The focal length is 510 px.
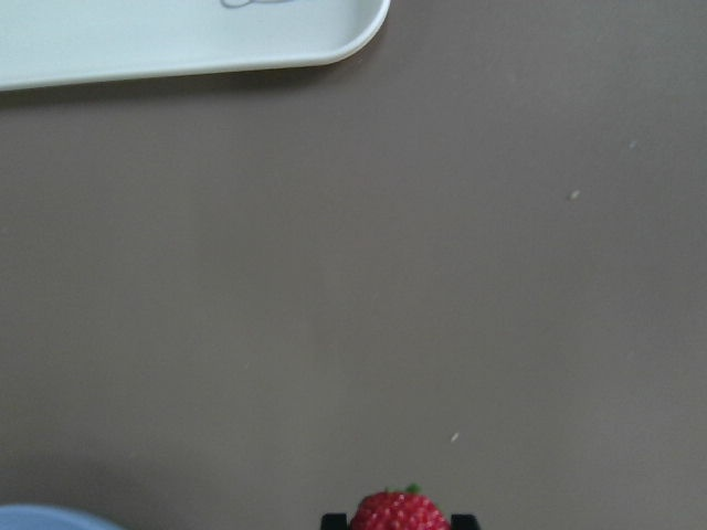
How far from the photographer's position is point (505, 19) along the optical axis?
22.8 cm

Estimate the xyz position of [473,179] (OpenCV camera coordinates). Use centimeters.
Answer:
(5.3, -3.8, 23.0)

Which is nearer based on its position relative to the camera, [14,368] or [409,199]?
[409,199]

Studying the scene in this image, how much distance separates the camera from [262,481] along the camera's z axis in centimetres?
25.0

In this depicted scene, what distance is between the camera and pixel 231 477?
254 millimetres

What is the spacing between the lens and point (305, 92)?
0.814ft

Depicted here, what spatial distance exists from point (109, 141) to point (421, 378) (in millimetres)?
203

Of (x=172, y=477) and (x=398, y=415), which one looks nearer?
(x=398, y=415)

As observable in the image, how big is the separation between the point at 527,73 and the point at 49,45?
0.830 feet

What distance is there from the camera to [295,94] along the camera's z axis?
0.249 m

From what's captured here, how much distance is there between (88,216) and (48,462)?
13.6 centimetres

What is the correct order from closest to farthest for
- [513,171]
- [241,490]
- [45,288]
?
[513,171]
[241,490]
[45,288]

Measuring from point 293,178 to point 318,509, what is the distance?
16.0 centimetres

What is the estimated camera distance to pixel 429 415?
233mm

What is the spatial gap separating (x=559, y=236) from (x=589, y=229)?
12 millimetres

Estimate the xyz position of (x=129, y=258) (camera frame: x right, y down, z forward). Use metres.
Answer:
(-0.118, -0.002, 0.269)

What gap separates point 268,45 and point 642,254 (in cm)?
19.5

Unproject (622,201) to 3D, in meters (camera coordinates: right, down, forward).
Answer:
(0.113, -0.026, 0.216)

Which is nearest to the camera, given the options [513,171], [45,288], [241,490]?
[513,171]

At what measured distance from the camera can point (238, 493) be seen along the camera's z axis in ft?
0.831

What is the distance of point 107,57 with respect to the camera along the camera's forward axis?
0.272 meters

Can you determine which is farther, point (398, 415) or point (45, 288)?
point (45, 288)

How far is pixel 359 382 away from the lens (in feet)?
0.789
